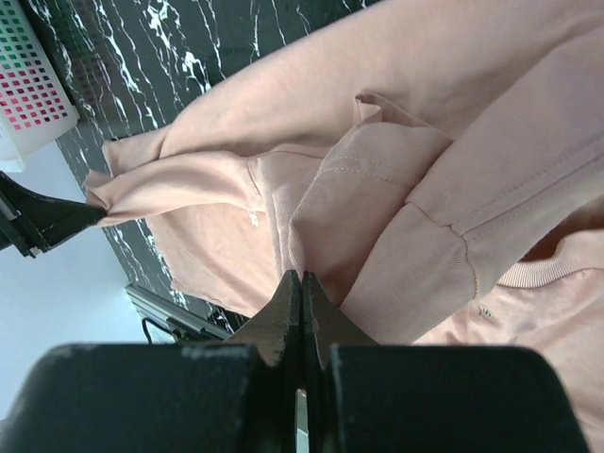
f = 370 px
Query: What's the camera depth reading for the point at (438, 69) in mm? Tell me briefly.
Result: Close to 194 mm.
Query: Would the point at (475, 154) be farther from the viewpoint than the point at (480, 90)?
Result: no
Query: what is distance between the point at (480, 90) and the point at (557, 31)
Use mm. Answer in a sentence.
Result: The distance is about 38 mm.
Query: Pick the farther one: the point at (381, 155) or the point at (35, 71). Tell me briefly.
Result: Looks like the point at (35, 71).
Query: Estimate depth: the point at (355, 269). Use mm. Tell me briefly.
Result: Approximately 164 mm.
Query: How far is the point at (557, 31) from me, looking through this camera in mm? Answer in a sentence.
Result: Its depth is about 155 mm.
